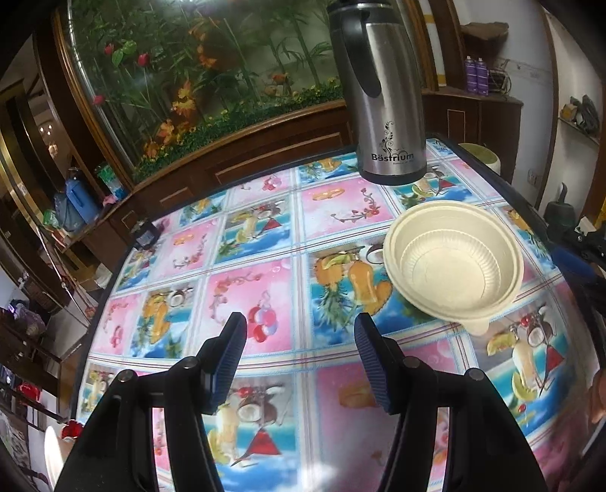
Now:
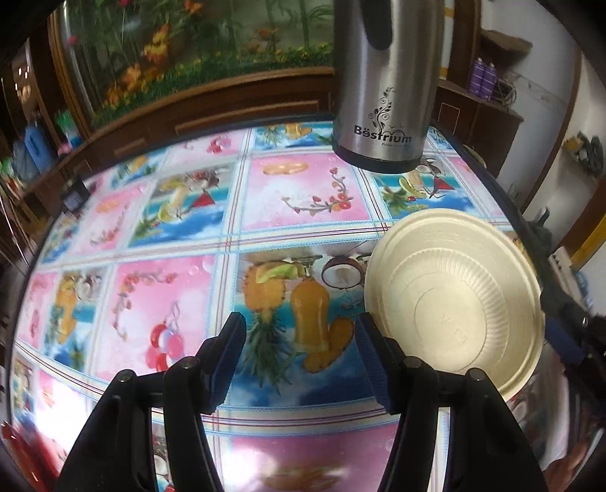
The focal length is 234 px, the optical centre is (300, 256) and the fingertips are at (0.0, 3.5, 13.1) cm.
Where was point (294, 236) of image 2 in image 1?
[344, 237]
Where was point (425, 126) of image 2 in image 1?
[423, 142]
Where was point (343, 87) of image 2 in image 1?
[357, 127]
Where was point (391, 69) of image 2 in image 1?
[387, 107]
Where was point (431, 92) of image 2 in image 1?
[420, 115]
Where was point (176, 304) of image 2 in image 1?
[266, 292]
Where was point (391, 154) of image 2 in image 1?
[402, 169]
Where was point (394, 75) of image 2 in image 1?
[390, 111]
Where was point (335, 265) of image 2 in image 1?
[374, 250]
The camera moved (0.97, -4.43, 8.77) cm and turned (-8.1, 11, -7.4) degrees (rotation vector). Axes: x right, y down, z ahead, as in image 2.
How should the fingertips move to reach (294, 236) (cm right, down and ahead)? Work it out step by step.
Match in image 1: (344, 237)
Lens distortion: small
Corrected for the turn = (344, 237) rotated by (8.1, -11, 7.4) degrees = (303, 207)
Parallax in y = 207 − 236 = -29 px
Pixels from centre = 207 − 256 = -49 px
Depth = (focal length × move down − pixels from centre × move ahead) / parallax = (234 × (-4.43) − (-49) × 8.77) / (-29) = (-1036.62 − (-429.73)) / (-29) = -606.89 / (-29) = 20.9 cm
Right of the camera = (x − centre x) × depth / focal length = (294 − 300) × 20.9 / 234 = -0.5 cm
Down from the camera = (y − centre y) × depth / focal length = (236 − 256) × 20.9 / 234 = -1.8 cm
Offset = (right, down, depth) − fingertips = (-0.5, -1.8, 20.9) − (0.0, 3.5, 13.1) = (-0.5, -5.3, 7.8) cm
Would the fingertips close on that exact spot? no
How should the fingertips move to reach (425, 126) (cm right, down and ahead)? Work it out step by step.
Match in image 1: (423, 142)
Lens distortion: too large to triangulate
Estimated depth ≈ 21.0 cm
Right of the camera ≈ 14.4 cm
Down from the camera ≈ -15.0 cm
Offset = (right, down, depth) − fingertips = (14.4, -15.0, 21.0) − (0.0, 3.5, 13.1) = (14.4, -18.5, 7.9) cm
Would the fingertips close on that exact spot? no
